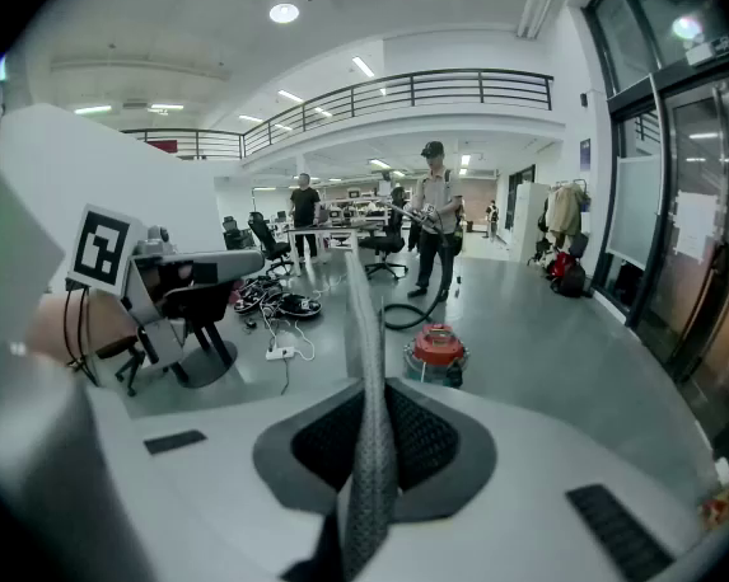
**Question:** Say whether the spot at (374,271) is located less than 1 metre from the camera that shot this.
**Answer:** no

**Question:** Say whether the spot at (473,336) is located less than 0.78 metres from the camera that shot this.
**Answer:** no

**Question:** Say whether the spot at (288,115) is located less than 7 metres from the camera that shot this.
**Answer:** yes

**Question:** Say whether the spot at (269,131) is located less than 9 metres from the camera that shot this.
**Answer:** yes

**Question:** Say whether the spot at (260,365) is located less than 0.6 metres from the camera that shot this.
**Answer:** no

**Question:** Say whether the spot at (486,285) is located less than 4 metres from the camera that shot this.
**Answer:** yes

